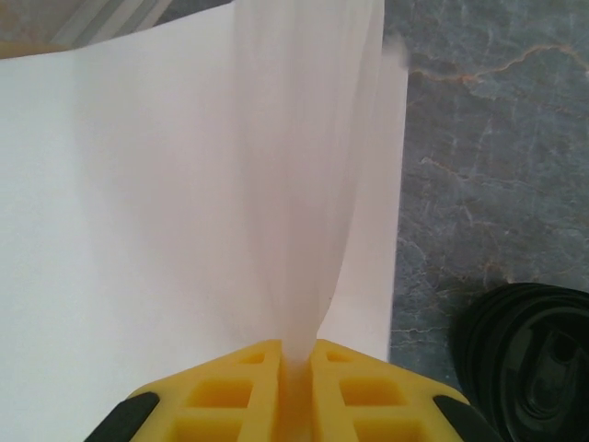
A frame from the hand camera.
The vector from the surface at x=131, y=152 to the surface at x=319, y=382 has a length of 7 in.
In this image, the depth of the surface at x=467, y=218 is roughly 9 in.
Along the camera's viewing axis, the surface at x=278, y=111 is 9 in out.
